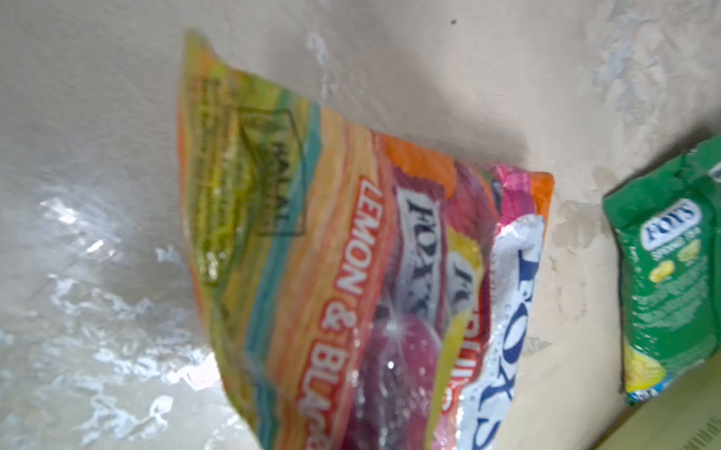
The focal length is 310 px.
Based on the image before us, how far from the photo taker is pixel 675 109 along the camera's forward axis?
0.183 m

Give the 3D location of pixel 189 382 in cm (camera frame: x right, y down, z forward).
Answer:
(-6.0, 5.2, 10.6)

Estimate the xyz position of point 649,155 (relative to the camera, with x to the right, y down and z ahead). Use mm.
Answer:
(171, -38, 183)

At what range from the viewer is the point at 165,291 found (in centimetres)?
9.6

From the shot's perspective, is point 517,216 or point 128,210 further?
point 517,216

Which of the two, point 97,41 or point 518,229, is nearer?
point 97,41

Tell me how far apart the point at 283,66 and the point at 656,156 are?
0.222 m

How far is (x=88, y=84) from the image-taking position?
0.079 metres

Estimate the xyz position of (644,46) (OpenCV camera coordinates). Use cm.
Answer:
(14.7, -8.6, 16.0)

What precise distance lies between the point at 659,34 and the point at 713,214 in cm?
10.4

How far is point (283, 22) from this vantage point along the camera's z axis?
3.66 inches

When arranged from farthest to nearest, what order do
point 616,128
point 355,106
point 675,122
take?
point 675,122
point 616,128
point 355,106

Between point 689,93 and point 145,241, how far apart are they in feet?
0.948

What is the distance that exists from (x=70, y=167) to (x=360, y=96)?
0.087m

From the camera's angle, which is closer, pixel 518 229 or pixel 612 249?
pixel 518 229

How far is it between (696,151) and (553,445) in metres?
0.199

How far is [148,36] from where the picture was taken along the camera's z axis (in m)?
0.081

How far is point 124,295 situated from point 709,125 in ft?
1.079

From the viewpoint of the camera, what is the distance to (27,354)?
0.086 meters

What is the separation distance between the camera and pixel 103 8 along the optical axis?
0.251ft

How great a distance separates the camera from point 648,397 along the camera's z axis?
0.224 meters

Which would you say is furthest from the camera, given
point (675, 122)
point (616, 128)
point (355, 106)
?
point (675, 122)

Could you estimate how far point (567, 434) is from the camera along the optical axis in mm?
221
